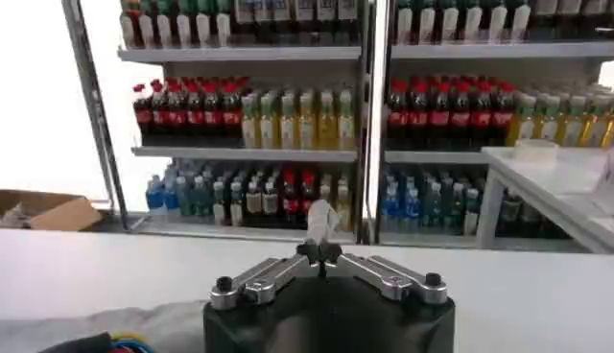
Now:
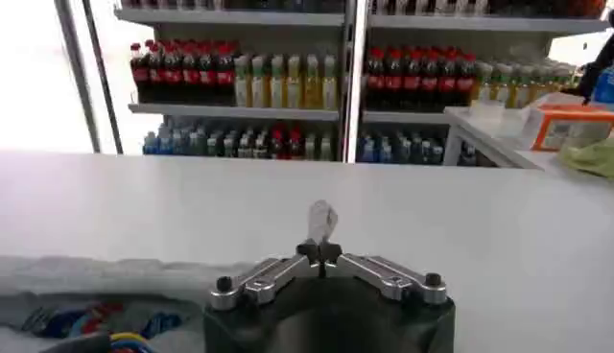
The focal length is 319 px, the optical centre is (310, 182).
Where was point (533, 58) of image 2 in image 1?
[580, 84]
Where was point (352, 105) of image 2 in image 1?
[372, 145]
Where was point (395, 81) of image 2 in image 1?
[421, 116]
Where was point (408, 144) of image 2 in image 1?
[437, 186]
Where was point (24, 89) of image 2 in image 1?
[42, 130]
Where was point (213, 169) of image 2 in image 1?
[185, 258]
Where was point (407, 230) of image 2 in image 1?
out of view
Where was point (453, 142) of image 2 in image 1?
[493, 189]
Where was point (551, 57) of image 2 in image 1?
[602, 83]
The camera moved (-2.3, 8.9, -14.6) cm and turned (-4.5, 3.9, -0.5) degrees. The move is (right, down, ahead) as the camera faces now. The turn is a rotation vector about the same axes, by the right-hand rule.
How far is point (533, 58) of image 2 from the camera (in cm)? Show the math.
Same point in image 1: (580, 84)
Lens distortion: small
Corrected for the turn = (580, 84) rotated by (4.5, -3.9, 0.5) degrees = (552, 64)
Shift in x = 552 − 533 = 19 px
Pixels from centre = 552 − 310 = 242 px
Depth = (focal length × move right − pixels from centre × move ahead) ÷ shift = (319 × (-2.3) − 242 × (-14.6)) ÷ 19 = (-733.7 − (-3533.2)) ÷ 19 = 2799.5 ÷ 19 = 147.3 cm
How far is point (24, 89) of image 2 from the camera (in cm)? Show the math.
Same point in image 1: (42, 130)
Lens distortion: small
Corrected for the turn = (42, 130) rotated by (4.5, -3.9, 0.5) degrees = (-2, 97)
Shift in x = -2 − 24 = -26 px
Pixels from centre = -2 − 310 = -312 px
Depth = (focal length × move right − pixels from centre × move ahead) ÷ shift = (319 × (-2.3) − (-312) × (-14.6)) ÷ (-26) = (-733.7 − 4555.2) ÷ (-26) = -5288.9 ÷ (-26) = 203.4 cm
